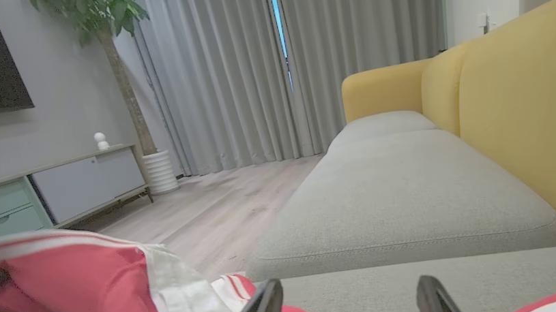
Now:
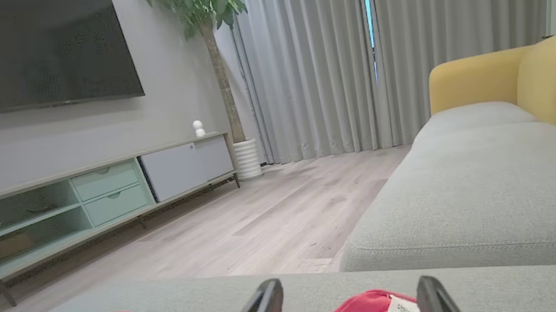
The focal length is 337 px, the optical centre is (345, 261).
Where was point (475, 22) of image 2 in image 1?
[381, 35]
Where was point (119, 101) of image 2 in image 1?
[2, 114]
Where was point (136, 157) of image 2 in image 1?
[26, 175]
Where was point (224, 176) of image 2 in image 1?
[134, 191]
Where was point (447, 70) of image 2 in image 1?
[358, 81]
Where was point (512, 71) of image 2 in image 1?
[416, 82]
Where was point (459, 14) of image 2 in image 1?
[366, 28]
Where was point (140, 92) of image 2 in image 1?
[28, 104]
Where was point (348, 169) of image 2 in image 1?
[270, 178]
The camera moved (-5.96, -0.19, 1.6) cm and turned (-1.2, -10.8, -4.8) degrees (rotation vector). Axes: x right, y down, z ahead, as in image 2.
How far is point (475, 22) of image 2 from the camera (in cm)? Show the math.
Match in image 1: (381, 35)
Lens distortion: too large to triangulate
Estimated depth ≈ 284.7 cm
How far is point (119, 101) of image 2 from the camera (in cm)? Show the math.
Match in image 1: (2, 114)
Lens distortion: too large to triangulate
Estimated depth ≈ 233.1 cm
